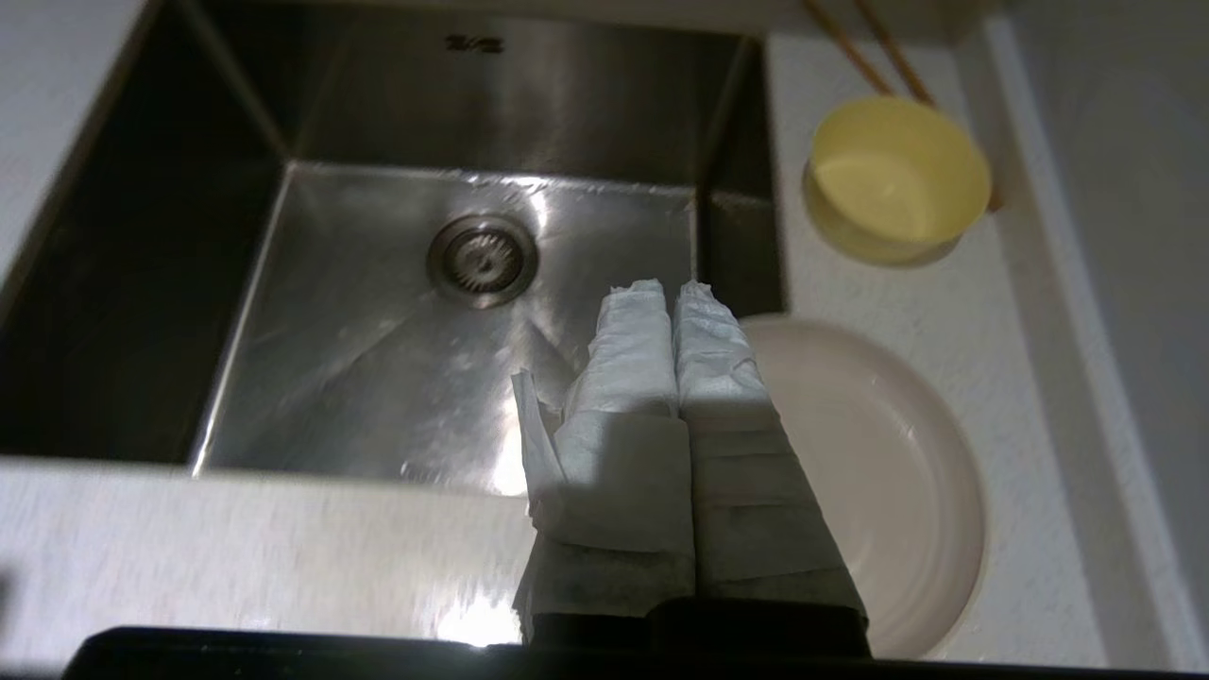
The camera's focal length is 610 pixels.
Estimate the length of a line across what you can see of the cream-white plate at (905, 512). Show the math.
Physical span ≈ 16.7 cm
Opposite edges: (830, 327), (952, 627)
Span in pixels = √((952 - 830)² + (627 - 327)²) = 324 px
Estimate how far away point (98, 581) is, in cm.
31.7
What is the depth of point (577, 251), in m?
0.659
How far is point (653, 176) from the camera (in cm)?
67.3
